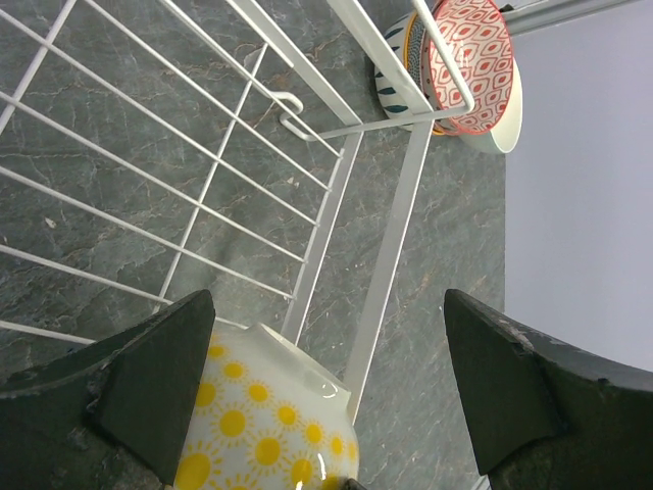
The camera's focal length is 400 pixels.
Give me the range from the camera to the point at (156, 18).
approx. 22.7 cm

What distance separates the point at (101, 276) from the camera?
approx. 21.5 cm

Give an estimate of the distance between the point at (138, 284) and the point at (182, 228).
approx. 4.2 cm

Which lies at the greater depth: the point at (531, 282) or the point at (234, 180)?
the point at (531, 282)

